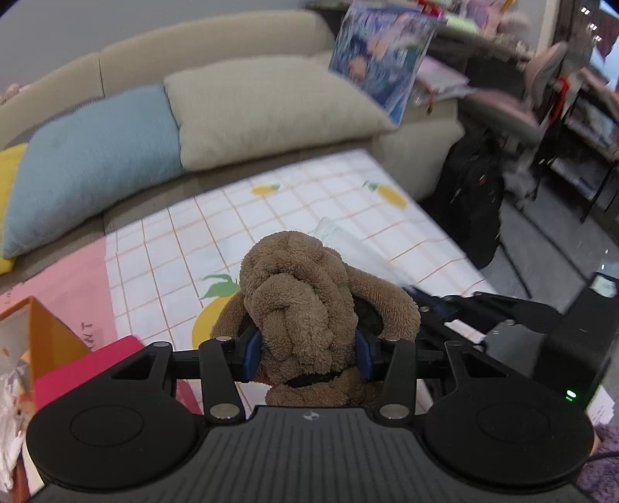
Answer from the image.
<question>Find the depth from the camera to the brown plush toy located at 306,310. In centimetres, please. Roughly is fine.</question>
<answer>approximately 12 centimetres</answer>
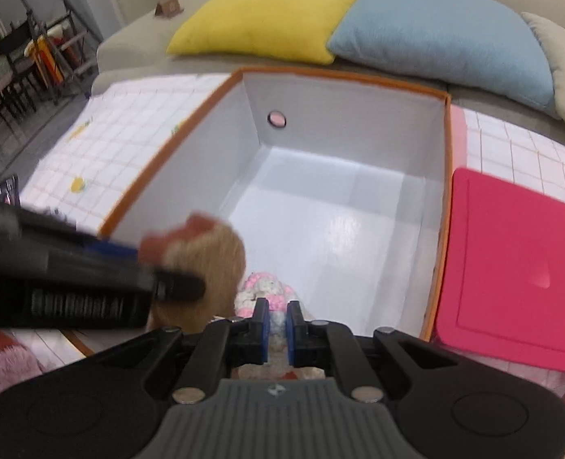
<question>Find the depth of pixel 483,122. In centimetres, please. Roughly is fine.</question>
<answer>approximately 36 centimetres</answer>
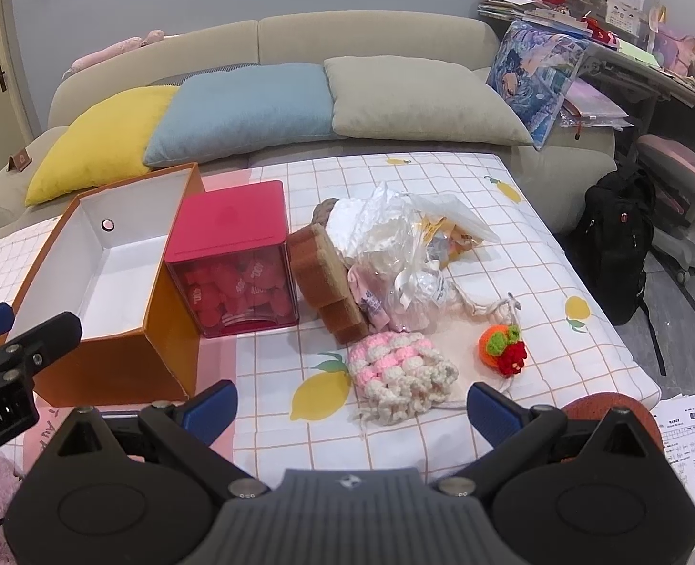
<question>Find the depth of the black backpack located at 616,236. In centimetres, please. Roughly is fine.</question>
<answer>approximately 72 centimetres</answer>
